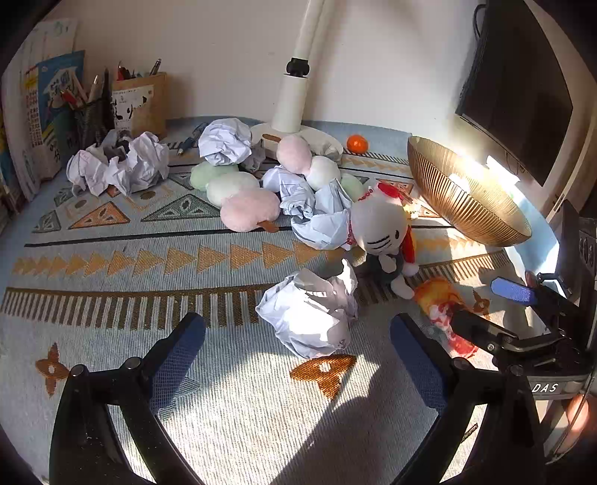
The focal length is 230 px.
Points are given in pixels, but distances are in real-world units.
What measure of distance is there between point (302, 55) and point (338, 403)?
16.58 inches

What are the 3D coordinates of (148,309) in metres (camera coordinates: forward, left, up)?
(0.131, 0.102, -0.042)

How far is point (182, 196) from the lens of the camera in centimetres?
21.9

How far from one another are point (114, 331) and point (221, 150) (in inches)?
6.77

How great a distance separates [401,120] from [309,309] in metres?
0.54

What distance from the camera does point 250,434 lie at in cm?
9.5

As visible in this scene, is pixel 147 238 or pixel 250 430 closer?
pixel 250 430

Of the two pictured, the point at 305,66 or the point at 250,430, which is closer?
the point at 250,430

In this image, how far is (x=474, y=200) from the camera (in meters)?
0.20

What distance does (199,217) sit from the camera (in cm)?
20.1

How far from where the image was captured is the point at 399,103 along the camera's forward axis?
415 millimetres

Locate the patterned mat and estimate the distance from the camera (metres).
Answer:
(149, 261), 0.157 metres

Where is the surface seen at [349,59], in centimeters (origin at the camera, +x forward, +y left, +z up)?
(32.6, -10.6, 37.2)

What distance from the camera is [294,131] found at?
355 mm

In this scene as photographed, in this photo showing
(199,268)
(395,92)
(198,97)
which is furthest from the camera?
(395,92)

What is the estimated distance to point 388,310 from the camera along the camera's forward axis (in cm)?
17.0

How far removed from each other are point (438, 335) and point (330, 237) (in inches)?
5.05

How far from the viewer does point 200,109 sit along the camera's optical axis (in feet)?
1.15
